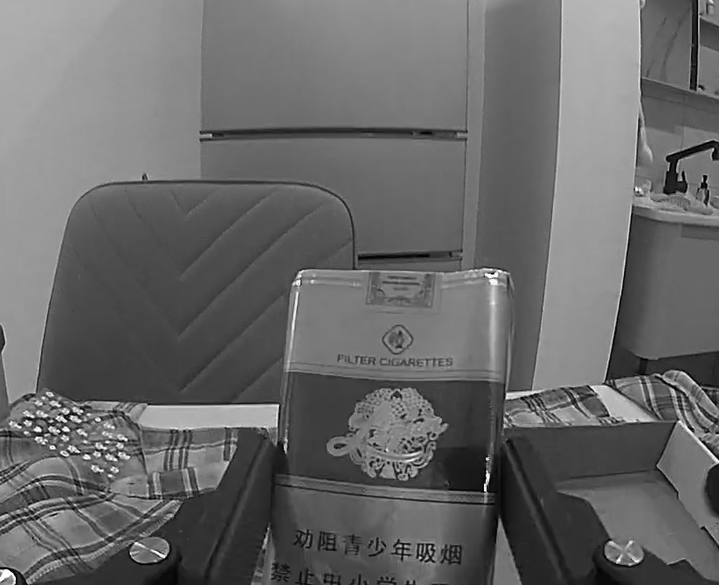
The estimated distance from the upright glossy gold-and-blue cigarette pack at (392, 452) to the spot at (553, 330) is 1.3 m.
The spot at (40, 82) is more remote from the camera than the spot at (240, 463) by 1.2 m.
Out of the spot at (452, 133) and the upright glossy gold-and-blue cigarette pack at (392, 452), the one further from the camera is the spot at (452, 133).
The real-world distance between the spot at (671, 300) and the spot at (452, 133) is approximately 0.8 m.
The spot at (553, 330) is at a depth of 1.3 m.
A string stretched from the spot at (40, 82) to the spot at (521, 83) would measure 1.3 m.
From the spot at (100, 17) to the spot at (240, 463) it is 1.6 m.
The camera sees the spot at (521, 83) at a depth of 1.3 m.
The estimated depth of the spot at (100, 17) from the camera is 1.3 m.
